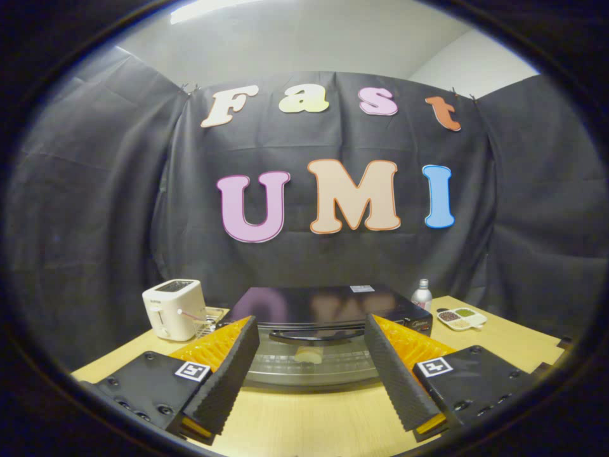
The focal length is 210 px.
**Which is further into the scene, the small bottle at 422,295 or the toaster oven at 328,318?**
It would be the small bottle.

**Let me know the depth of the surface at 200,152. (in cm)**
Estimated at 80.0 cm.

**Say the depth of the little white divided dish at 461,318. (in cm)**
It's 44.5 cm away.

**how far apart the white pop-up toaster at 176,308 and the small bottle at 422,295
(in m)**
Roughly 0.638 m in a straight line.

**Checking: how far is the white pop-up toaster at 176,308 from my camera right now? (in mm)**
It's about 384 mm away.

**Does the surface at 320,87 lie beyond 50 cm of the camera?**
Yep

